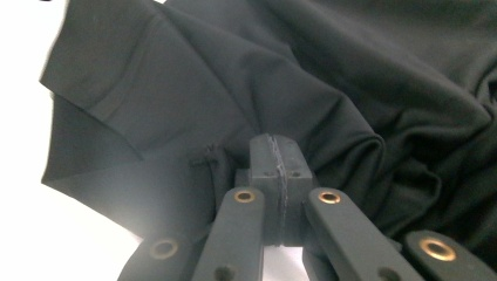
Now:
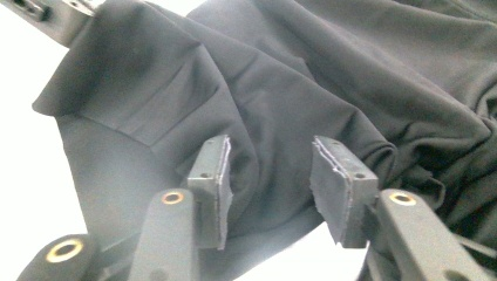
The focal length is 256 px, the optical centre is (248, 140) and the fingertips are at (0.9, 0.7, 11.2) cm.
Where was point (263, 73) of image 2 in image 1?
[244, 61]
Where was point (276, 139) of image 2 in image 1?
[255, 128]
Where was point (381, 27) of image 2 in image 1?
[373, 7]
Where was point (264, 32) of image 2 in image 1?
[248, 18]
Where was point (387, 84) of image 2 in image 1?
[377, 69]
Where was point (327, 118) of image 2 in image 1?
[311, 105]
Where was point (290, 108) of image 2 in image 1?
[272, 95]
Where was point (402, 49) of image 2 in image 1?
[397, 30]
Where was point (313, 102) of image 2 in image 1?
[297, 89]
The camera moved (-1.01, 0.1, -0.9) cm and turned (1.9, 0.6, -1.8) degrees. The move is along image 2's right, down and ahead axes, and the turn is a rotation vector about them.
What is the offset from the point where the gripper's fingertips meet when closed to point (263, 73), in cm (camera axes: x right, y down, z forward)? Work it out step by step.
In image 1: (244, 61)
Lens distortion: small
Corrected for the turn = (244, 61) rotated by (-1.9, -0.6, 1.8) degrees = (244, 70)
Disparity in x = 244 − 263 = -19 px
Pixels from centre = 244 − 248 = -4 px
Depth = (focal length × move right − pixels from centre × move ahead) ÷ disparity = (256 × (-1.01) − (-4) × (-0.9)) ÷ (-19) = (-258.56 − 3.6) ÷ (-19) = -262.16 ÷ (-19) = 13.8 cm
Right of the camera = (x − centre x) × depth ÷ focal length = (263 − 248) × 13.8 ÷ 256 = 0.8 cm
Down from the camera = (y − centre y) × depth ÷ focal length = (73 − 140) × 13.8 ÷ 256 = -3.6 cm
From the fingertips = (right, down, depth) − fingertips = (0.8, -3.6, 13.8) − (0.9, 0.7, 11.2) = (-0.1, -4.3, 2.6) cm
Between the fingers? no
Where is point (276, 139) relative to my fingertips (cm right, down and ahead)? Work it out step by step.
In image 1: (255, 128)
Lens distortion: small
Corrected for the turn = (255, 128) rotated by (-1.9, -0.6, 1.8) degrees = (253, 137)
Disparity in x = 253 − 276 = -23 px
Pixels from centre = 253 − 248 = 5 px
Depth = (focal length × move right − pixels from centre × move ahead) ÷ disparity = (256 × (-1.01) − 5 × (-0.9)) ÷ (-23) = (-258.56 − (-4.5)) ÷ (-23) = -254.06 ÷ (-23) = 11.0 cm
Right of the camera = (x − centre x) × depth ÷ focal length = (276 − 248) × 11.0 ÷ 256 = 1.2 cm
Down from the camera = (y − centre y) × depth ÷ focal length = (139 − 140) × 11.0 ÷ 256 = 0.0 cm
From the fingertips = (right, down, depth) − fingertips = (1.2, 0.0, 11.0) − (0.9, 0.7, 11.2) = (0.3, -0.7, -0.2) cm
Between the fingers? yes
